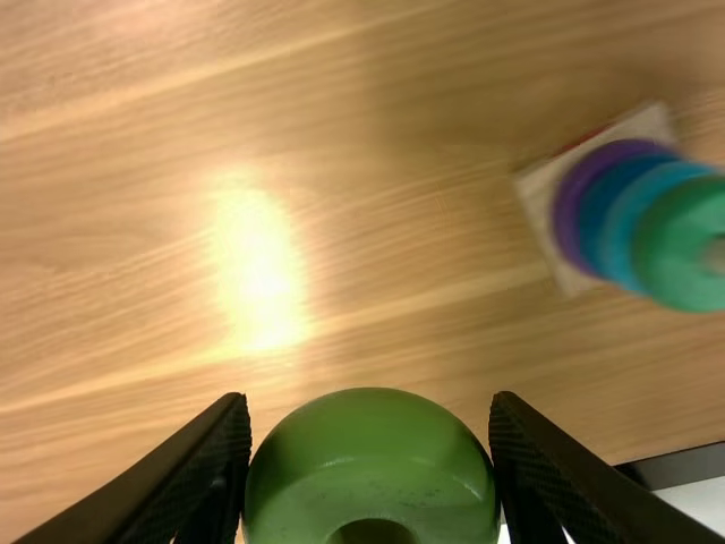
Of the point at 95,354 and the point at 348,133, the one farther from the camera is the point at 95,354.
The point at 90,104 and the point at 545,391 sit about 33.8cm from each other.
Between the point at 616,421 and the point at 95,354, the distance is 37.4cm.
Of the point at 90,104 and the point at 169,278, the camera is closer to the point at 90,104.
The point at 689,82 has a depth from the camera of 24.7cm.
In camera coordinates, the point at 616,421 has a depth of 33.1cm.
The depth of the point at 545,391 is 31.8cm.
